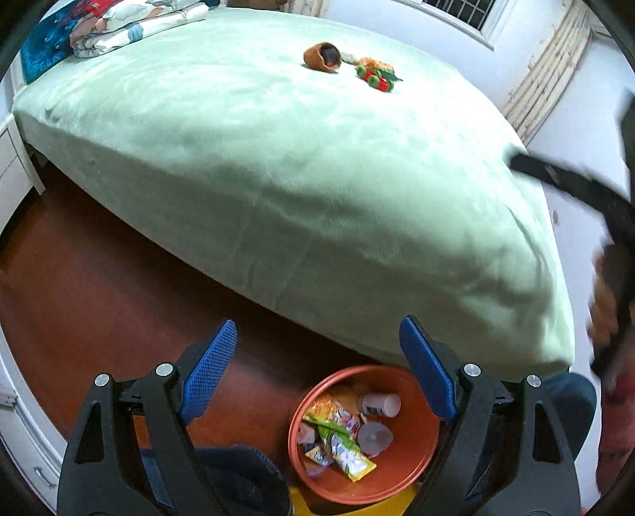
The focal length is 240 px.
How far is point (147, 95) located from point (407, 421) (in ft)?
2.134

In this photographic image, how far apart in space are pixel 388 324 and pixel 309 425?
28.5cm

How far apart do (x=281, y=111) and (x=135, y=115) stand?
180 mm

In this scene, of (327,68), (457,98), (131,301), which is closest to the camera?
(327,68)

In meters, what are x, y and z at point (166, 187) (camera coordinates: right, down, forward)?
(-0.167, -0.077, 0.221)

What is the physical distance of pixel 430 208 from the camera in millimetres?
173

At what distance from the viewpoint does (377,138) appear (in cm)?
19.5

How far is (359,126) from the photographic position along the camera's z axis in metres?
0.200

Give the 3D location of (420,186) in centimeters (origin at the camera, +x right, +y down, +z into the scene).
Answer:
(8.0, -5.7, 17.7)

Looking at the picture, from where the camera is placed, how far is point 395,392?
0.387m

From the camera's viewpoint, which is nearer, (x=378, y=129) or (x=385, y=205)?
(x=385, y=205)

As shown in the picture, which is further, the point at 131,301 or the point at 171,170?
the point at 131,301

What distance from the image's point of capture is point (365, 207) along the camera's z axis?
0.576 ft

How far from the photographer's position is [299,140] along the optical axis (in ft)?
0.587

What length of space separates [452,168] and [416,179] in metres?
0.060

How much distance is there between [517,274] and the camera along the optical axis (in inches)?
6.74

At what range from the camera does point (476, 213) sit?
177 millimetres

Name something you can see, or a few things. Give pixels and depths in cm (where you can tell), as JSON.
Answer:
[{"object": "pale cup", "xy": [373, 439], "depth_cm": 34.8}, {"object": "wood floor", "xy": [99, 301]}, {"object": "white bottle", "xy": [377, 404], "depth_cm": 37.9}]
